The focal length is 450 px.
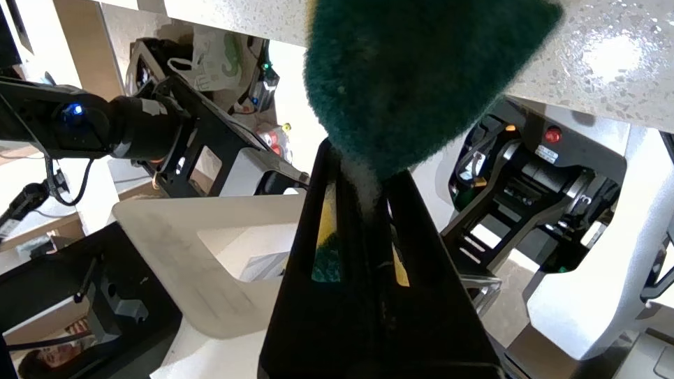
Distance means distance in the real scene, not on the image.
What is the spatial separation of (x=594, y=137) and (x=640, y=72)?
2.286ft

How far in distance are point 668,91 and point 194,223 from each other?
0.973 ft

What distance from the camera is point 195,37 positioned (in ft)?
6.638

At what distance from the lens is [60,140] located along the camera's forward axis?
0.495 meters

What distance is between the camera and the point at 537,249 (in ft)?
3.656

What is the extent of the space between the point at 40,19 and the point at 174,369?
117.9 centimetres

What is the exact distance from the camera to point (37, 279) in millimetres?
268

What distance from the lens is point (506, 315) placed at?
117.6 cm

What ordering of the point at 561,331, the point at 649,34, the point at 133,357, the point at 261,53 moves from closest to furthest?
the point at 649,34, the point at 133,357, the point at 561,331, the point at 261,53

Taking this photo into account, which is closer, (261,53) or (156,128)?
(156,128)

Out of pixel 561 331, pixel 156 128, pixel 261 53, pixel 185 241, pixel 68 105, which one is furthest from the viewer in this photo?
pixel 261 53

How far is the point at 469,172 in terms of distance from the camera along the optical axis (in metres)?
1.069

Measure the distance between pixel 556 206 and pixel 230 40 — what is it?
150.8cm

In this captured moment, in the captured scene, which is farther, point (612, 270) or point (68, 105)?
point (612, 270)

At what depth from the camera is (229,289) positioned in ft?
0.973

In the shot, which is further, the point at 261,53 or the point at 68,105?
the point at 261,53

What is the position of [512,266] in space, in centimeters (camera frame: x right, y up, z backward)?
(42.6, -18.8, -113.4)

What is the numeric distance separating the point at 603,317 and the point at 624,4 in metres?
0.926

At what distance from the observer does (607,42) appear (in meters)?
0.208

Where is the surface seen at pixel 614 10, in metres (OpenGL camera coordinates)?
(0.122, 0.079, -0.200)

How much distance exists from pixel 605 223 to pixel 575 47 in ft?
2.753

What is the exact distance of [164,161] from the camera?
0.627 meters

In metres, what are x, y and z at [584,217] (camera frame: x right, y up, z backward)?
(0.539, -0.060, -1.016)
